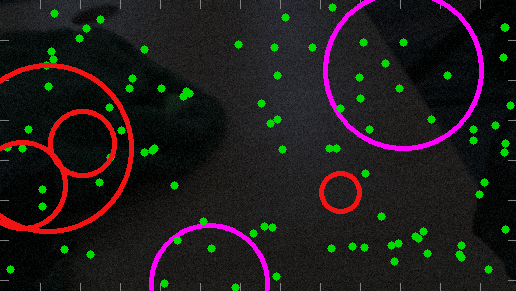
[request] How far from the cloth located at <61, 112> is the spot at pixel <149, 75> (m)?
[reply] Around 0.060 meters.
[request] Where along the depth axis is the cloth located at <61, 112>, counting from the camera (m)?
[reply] It's roughly 0.205 meters from the lens.
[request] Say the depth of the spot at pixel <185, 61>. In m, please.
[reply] It's roughly 0.311 meters from the lens.
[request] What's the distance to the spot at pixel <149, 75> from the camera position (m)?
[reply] That's 0.249 meters.
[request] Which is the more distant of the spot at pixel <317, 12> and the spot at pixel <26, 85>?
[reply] the spot at pixel <317, 12>
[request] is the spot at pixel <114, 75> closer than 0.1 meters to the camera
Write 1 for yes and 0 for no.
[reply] 0
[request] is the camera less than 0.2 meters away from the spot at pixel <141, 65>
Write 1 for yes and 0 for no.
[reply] 0
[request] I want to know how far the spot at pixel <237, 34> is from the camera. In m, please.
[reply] It's about 0.337 meters away.
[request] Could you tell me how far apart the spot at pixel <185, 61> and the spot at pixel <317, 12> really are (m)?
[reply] ~0.119 meters
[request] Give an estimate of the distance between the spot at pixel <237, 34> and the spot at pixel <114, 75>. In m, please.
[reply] Around 0.122 meters.
